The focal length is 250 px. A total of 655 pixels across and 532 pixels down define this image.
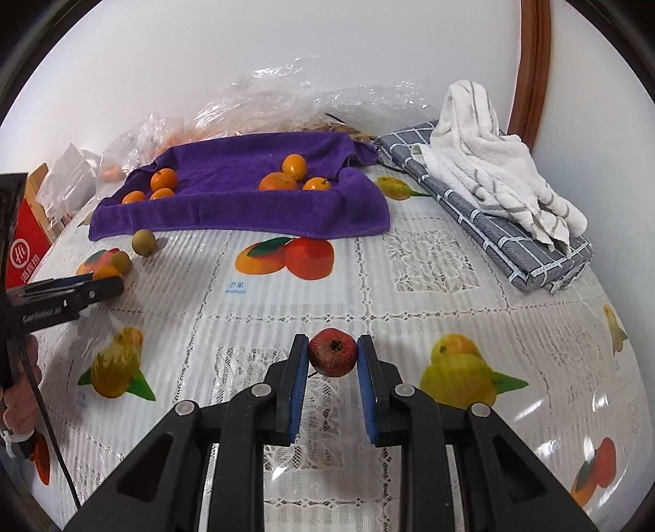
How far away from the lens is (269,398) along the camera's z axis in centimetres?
7.3

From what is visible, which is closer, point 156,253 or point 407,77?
point 156,253

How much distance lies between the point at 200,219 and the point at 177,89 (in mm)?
430

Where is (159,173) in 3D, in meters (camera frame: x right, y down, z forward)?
(-0.239, -0.144, 0.264)

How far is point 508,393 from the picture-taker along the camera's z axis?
12.3 cm

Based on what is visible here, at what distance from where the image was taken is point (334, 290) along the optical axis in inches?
7.27

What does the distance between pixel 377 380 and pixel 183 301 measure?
16.3 centimetres

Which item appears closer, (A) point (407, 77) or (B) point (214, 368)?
(B) point (214, 368)

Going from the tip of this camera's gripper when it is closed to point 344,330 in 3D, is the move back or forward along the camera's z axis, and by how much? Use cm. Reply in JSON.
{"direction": "forward", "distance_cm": 3.3}

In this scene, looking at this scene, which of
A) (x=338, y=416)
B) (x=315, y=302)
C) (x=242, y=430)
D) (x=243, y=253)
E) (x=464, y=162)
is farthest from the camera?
(x=464, y=162)

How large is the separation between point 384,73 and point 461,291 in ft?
1.469

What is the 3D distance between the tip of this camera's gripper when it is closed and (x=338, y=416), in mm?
40

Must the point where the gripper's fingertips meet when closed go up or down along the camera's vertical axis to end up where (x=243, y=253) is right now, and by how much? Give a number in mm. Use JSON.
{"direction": "up", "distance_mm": 58}

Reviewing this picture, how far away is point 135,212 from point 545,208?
470 millimetres

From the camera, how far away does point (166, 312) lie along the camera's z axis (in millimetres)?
167

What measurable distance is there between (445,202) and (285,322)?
215 millimetres

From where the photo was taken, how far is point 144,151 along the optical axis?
337 millimetres

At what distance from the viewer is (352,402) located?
0.424 ft

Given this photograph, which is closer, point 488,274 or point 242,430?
point 242,430

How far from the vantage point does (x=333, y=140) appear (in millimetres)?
337

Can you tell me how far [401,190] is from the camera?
0.296m

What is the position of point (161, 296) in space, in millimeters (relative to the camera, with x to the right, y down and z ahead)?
(-145, 16, 177)

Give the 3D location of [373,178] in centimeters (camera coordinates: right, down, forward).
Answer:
(5.4, -13.2, 31.3)

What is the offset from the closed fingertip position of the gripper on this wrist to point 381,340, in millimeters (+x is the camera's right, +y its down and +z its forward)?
(30, 4, 28)

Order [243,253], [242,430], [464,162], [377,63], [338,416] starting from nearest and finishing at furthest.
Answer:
[242,430], [338,416], [243,253], [464,162], [377,63]

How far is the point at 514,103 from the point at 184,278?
701 mm

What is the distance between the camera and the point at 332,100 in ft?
1.053
